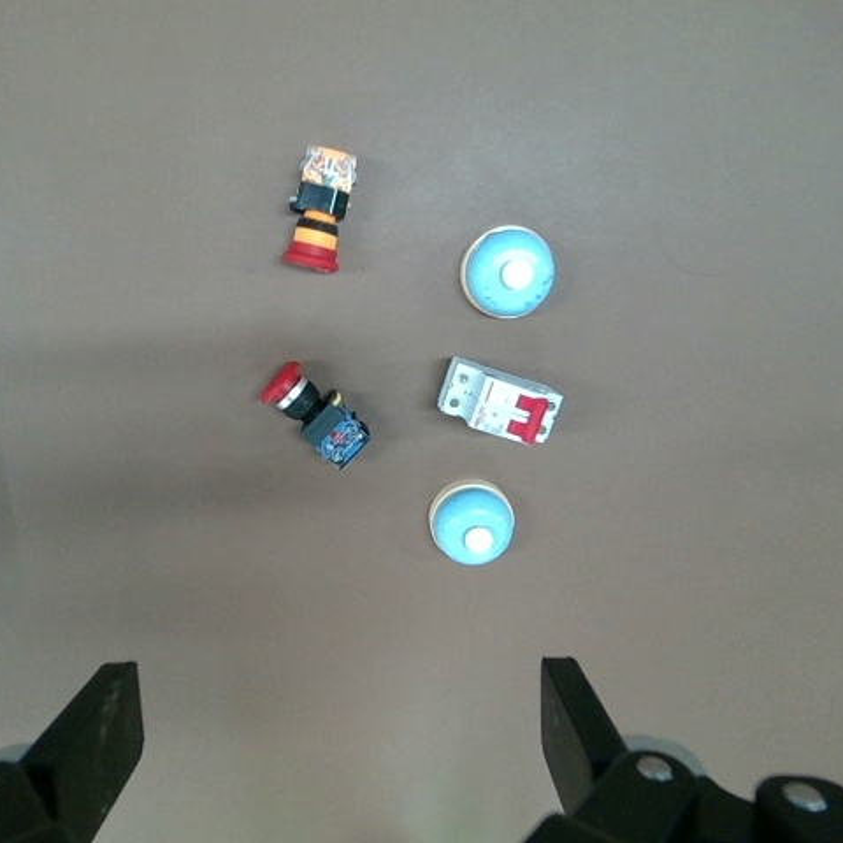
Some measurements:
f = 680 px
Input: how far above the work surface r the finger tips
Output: I'd estimate 34.9 cm.
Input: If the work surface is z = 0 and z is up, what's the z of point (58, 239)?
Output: Its height is 0.0 cm.
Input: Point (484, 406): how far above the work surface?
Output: It's 6.3 cm up.
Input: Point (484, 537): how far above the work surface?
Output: It's 4.1 cm up.
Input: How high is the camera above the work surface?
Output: The camera is at 49.4 cm.
